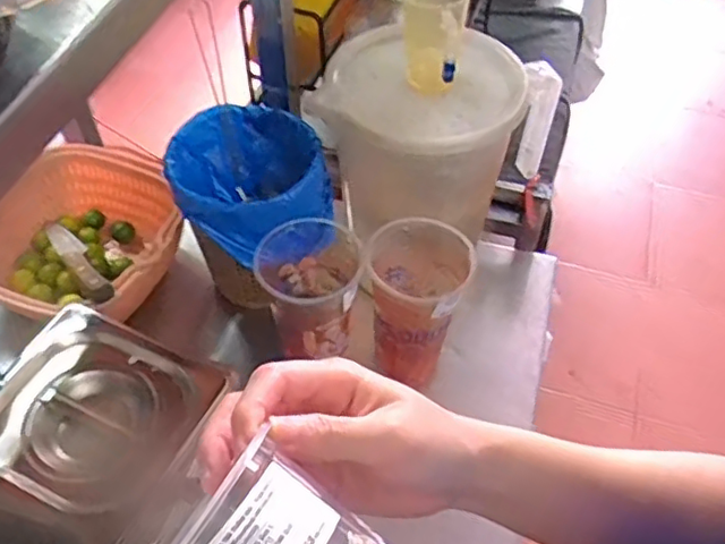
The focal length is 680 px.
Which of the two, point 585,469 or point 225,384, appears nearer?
point 585,469

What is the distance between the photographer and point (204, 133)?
0.68m

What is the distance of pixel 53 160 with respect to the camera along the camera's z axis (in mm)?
768

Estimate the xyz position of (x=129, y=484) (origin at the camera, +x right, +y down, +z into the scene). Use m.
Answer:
(-0.175, 0.160, 0.515)

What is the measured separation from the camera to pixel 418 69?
59.4cm

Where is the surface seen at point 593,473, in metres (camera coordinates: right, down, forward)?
(0.121, 0.106, 0.360)

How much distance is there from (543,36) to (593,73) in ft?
2.94

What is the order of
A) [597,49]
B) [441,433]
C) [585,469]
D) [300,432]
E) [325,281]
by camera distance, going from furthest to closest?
[597,49], [325,281], [585,469], [441,433], [300,432]

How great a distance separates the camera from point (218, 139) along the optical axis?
0.70 m

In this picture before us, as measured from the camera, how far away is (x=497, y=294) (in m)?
0.77

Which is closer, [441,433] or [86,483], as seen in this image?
[441,433]

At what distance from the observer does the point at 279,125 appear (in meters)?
0.69

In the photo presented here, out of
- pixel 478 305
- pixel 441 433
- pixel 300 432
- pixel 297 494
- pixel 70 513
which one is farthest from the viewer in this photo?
pixel 478 305

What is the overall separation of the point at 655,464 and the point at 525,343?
13.95 inches

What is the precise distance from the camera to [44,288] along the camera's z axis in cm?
71.2

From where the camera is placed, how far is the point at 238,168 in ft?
2.35

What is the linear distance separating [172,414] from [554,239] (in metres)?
2.24

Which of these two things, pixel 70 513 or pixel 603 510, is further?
pixel 70 513

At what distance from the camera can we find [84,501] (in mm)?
504

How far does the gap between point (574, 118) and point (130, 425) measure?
1874 mm

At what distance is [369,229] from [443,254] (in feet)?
0.28

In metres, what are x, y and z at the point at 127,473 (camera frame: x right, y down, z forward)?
(-0.179, 0.153, 0.521)

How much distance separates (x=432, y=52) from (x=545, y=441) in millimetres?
350
